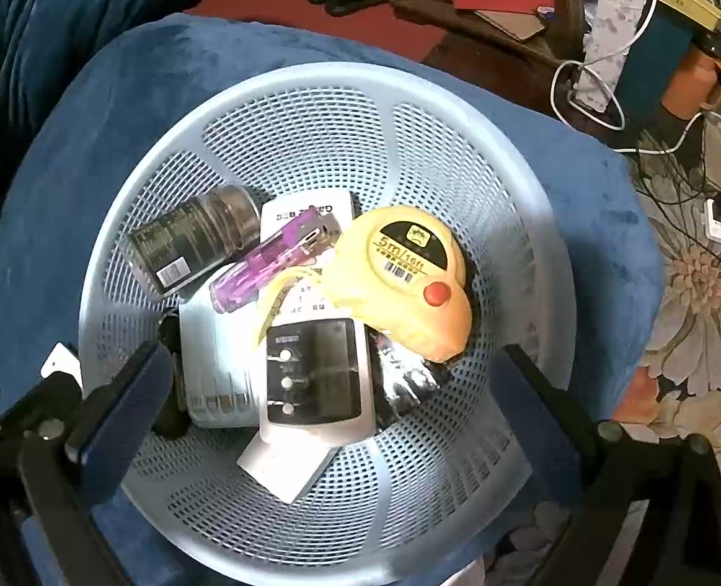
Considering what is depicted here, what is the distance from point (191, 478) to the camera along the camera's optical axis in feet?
0.594

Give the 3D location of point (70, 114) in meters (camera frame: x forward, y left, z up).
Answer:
(0.368, 0.397, 0.236)

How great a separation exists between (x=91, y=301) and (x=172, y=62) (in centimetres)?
28.1

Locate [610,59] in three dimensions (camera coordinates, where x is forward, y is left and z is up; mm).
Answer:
(505, -494, 415)

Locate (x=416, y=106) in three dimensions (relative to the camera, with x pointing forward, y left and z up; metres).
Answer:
(0.152, -0.026, 0.080)

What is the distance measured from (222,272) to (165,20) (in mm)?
488

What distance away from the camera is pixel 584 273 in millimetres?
209

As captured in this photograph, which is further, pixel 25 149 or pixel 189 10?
pixel 189 10

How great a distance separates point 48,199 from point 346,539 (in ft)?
1.575

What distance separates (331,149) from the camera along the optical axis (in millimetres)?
212

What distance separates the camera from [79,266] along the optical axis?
296 mm

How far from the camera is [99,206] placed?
30.1 cm

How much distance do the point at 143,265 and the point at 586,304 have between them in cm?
25.7

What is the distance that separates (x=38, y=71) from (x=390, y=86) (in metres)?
0.563

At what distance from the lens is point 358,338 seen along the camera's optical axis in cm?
17.9

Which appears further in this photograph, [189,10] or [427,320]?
[189,10]

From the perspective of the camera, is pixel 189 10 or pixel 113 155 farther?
pixel 189 10

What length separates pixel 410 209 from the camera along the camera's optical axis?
18.0 centimetres

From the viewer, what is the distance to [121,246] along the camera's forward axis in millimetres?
200

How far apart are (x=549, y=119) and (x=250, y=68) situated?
254 millimetres

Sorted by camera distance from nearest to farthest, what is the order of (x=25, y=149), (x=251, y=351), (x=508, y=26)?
(x=251, y=351) < (x=25, y=149) < (x=508, y=26)

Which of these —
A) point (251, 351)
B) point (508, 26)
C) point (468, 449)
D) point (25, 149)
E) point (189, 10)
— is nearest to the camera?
point (468, 449)

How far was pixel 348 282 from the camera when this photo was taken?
16.2 centimetres
